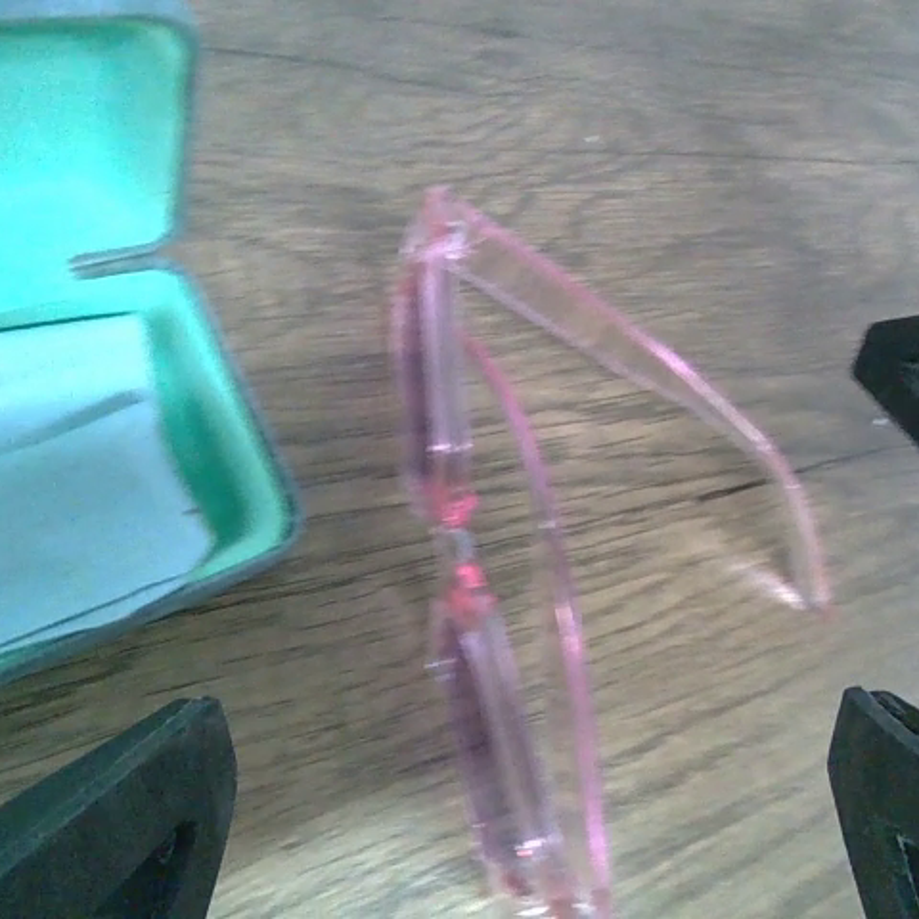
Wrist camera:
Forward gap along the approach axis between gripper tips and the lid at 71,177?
6.8 cm from the fingertips.

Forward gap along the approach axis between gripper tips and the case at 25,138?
5.6 cm from the fingertips.

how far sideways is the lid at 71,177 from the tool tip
Looks like 8.1 cm left.

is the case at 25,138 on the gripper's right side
no

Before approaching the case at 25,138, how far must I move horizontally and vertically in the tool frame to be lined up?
You'd move 8.0 cm left and 6.9 cm up.

